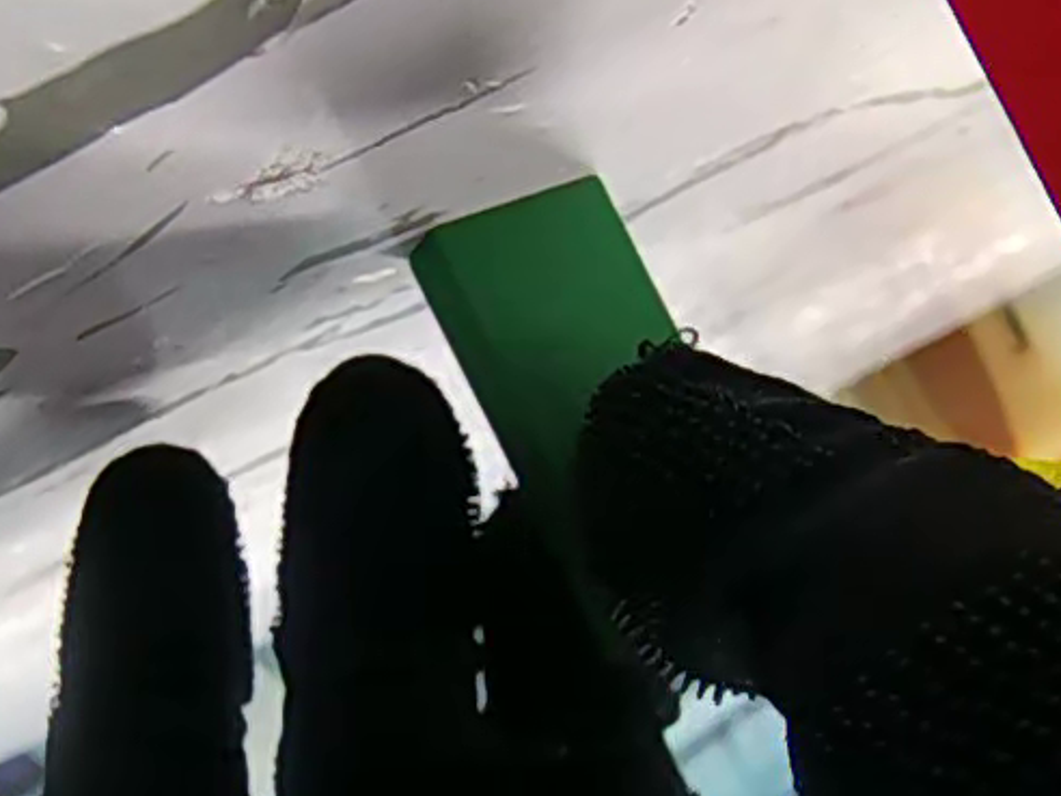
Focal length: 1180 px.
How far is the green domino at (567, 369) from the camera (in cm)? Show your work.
Actual size ≈ 1.9 cm
Edges: (484, 411), (669, 318)
Size in pixels = √((669 − 484)² + (411 − 318)²) = 207 px
Depth = focal length × actual size ÷ size in pixels = 1180 × 1.9 ÷ 207 = 10.8 cm
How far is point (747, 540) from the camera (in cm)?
7.6
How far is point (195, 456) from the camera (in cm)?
11.4
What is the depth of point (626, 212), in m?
0.133
